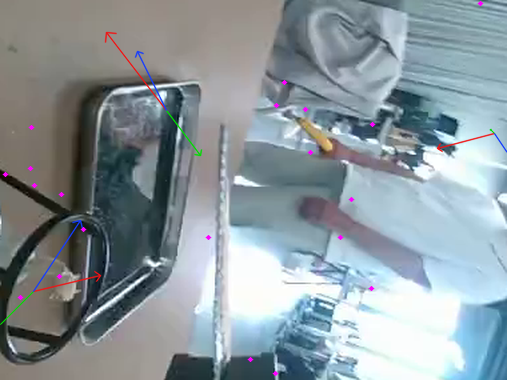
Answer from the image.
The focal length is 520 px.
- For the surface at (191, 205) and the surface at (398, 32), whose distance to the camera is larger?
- The surface at (398, 32)
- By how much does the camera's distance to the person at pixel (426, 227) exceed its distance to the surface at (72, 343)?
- 1.075 m
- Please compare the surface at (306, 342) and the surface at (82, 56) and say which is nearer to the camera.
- The surface at (82, 56)
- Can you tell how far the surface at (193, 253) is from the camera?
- 0.796 m
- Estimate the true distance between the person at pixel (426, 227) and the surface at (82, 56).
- 1.378 m
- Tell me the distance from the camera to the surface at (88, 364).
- 0.572 m
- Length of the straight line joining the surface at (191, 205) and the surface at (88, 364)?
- 0.259 m
